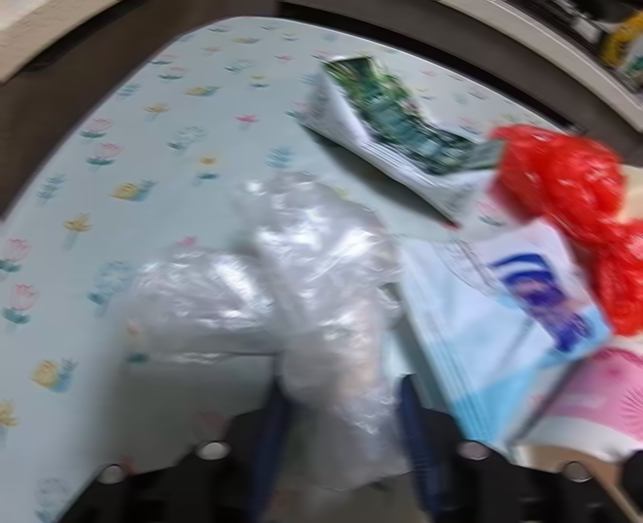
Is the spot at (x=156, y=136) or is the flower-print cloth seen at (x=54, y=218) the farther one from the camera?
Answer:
The spot at (x=156, y=136).
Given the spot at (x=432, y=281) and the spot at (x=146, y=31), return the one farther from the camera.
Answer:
The spot at (x=146, y=31).
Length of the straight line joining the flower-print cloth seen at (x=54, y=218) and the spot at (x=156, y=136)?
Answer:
76mm.
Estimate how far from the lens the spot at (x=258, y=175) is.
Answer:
180mm.
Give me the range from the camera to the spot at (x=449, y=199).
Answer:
166mm.
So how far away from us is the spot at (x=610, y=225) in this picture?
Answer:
165mm.
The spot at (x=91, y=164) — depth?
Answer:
166mm.
